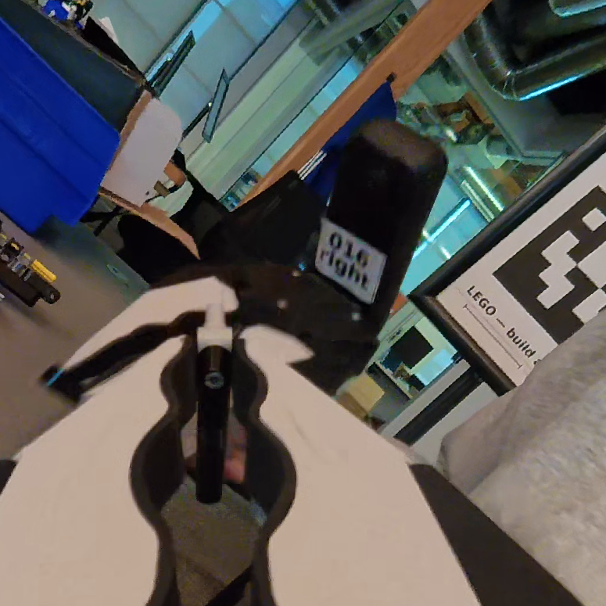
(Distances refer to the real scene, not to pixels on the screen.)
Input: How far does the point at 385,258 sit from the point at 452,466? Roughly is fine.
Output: 7 inches.
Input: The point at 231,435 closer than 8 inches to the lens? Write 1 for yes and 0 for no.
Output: 0
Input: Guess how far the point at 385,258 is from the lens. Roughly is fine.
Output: 12 inches.
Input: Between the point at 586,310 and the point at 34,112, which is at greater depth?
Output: The point at 586,310.
